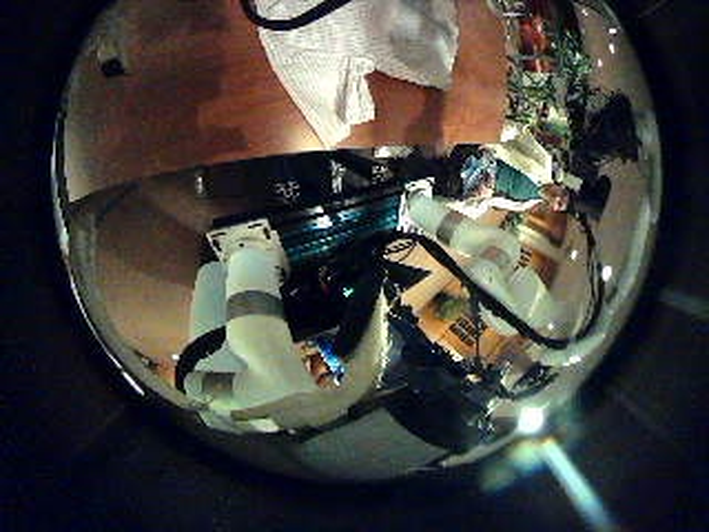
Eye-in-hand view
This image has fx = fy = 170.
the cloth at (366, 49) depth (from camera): 21.7 cm
